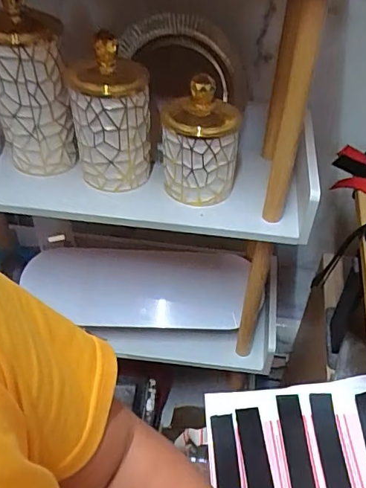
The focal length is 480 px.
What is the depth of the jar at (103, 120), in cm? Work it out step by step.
Opposite edges: (104, 29), (112, 192)
True size ≈ 22.4 cm
Size in the image = √((112 − 104)² + (192 − 29)²) = 163 px
Distance from the camera = focal length × true size / size in the image = 480 × 22.4 / 163 = 66.0 cm
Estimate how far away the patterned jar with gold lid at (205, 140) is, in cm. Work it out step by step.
Opposite edges: (200, 73), (200, 207)
True size ≈ 18.3 cm
Size in the image = 207 − 73 = 134 px
Distance from the camera = focal length × true size / size in the image = 480 × 18.3 / 134 = 65.6 cm
